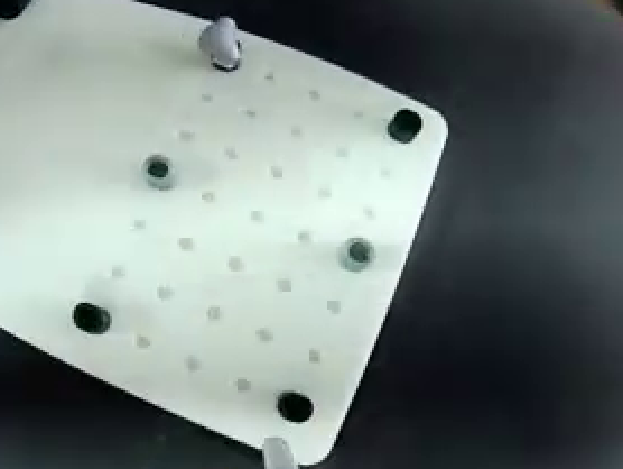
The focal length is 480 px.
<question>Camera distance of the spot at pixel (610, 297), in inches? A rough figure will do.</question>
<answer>8 inches</answer>
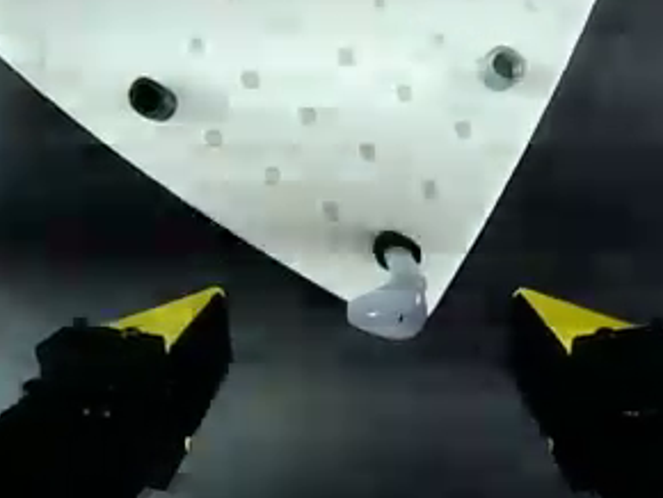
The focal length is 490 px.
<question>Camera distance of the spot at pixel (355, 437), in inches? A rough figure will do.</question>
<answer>6 inches</answer>
